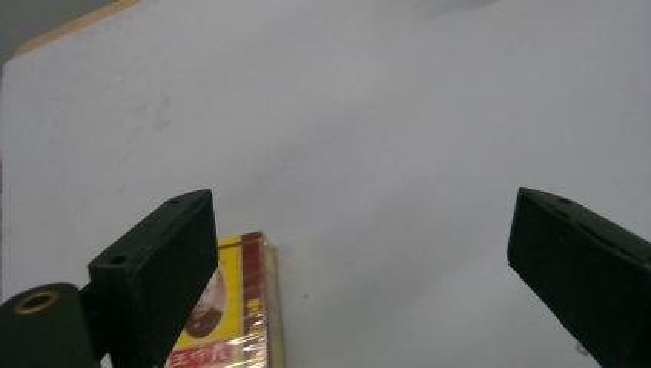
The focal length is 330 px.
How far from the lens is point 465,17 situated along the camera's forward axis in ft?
0.80

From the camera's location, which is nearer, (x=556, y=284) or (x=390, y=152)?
(x=556, y=284)

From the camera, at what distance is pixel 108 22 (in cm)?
32.4

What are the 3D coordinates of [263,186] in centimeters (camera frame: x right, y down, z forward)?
(-3.8, 0.1, 20.2)

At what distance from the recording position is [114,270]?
6.0 cm

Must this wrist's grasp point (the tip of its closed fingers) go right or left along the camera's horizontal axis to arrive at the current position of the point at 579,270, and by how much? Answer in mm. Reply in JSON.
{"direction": "right", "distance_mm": 45}

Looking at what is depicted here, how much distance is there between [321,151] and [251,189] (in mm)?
49

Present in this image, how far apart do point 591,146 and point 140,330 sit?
0.721 ft

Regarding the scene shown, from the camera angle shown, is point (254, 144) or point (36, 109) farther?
point (36, 109)

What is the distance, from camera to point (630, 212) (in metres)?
0.16

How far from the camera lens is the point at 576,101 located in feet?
0.64

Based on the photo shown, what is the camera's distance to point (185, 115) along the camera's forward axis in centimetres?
24.3

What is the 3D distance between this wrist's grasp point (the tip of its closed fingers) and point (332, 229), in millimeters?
70

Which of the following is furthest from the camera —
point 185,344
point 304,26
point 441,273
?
point 304,26

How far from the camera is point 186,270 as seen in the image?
0.08 metres

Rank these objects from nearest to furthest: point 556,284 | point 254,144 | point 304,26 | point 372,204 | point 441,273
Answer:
1. point 556,284
2. point 441,273
3. point 372,204
4. point 254,144
5. point 304,26

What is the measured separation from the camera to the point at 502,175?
0.18m

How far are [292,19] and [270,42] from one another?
0.100ft

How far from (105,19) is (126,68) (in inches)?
3.61

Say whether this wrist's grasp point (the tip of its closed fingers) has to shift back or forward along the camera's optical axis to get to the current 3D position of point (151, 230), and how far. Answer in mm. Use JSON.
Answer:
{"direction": "back", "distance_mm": 40}

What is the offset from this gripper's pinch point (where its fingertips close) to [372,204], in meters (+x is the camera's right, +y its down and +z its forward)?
(0.016, 0.004, 0.071)

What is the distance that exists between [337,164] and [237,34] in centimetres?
16.1

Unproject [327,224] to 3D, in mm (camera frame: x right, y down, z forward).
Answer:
(1, 22, 183)

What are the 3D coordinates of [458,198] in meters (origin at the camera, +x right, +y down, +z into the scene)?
(0.071, 0.008, 0.178)

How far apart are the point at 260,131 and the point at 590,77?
0.21 meters

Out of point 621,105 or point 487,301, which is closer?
point 487,301

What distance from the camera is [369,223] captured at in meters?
0.18
